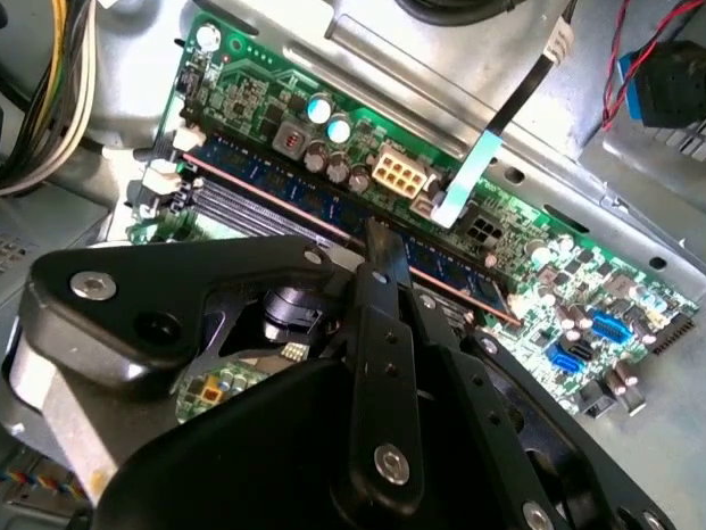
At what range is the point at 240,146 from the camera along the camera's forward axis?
0.164 metres

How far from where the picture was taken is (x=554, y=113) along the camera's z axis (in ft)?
0.579

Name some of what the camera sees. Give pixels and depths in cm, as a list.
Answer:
- ram [277,191]: 15.2 cm

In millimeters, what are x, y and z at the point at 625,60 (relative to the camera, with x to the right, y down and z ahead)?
(81, -61, 131)

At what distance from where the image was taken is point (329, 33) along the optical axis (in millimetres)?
158

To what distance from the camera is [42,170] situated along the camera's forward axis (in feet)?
0.546

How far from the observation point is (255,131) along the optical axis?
0.167 meters

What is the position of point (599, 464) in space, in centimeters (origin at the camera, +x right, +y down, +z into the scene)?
(4.9, 4.0, 8.9)

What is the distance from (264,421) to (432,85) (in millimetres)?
145

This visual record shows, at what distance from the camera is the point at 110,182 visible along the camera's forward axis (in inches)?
7.43

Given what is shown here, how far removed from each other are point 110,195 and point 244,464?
0.169 metres

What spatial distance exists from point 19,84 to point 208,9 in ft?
0.267

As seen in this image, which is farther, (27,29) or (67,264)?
(27,29)

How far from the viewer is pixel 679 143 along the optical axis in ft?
0.438

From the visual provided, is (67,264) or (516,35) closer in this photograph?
(67,264)

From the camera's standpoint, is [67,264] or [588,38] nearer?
[67,264]

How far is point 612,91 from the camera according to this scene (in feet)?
0.552

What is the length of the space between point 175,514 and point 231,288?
1.78 inches
